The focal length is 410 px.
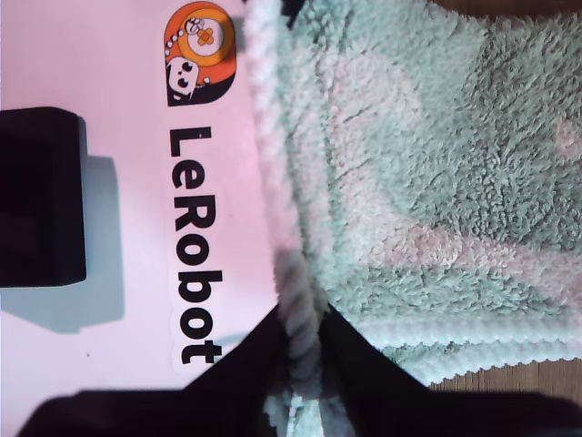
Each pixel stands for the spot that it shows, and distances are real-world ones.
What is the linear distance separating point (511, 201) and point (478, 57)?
2.62 inches

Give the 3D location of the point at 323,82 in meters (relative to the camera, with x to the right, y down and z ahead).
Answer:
(0.012, -0.062, 0.184)

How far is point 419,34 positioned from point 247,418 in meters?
0.179

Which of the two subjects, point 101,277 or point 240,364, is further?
point 101,277

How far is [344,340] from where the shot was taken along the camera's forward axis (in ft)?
0.320

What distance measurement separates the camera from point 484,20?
0.189 m

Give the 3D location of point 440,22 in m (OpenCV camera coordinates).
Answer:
(0.065, -0.090, 0.188)

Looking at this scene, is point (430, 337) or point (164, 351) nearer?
point (430, 337)

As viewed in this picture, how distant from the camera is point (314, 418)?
0.151m

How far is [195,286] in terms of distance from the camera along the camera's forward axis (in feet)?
0.647

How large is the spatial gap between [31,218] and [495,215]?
207 mm

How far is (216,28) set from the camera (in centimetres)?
19.2

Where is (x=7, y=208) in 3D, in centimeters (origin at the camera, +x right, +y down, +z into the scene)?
(-13.0, -0.6, 18.5)

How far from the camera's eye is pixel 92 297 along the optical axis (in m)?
0.204

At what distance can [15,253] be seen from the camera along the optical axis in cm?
18.6

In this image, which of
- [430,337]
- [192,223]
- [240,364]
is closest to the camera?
[240,364]

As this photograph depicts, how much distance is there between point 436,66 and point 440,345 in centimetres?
12.4

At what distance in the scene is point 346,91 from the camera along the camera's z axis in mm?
186

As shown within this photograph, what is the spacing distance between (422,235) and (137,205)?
135 mm

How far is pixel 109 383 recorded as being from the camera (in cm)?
20.5

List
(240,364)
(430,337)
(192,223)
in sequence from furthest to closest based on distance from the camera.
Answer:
1. (192,223)
2. (430,337)
3. (240,364)

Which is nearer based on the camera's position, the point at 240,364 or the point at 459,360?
the point at 240,364

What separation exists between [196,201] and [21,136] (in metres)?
0.081
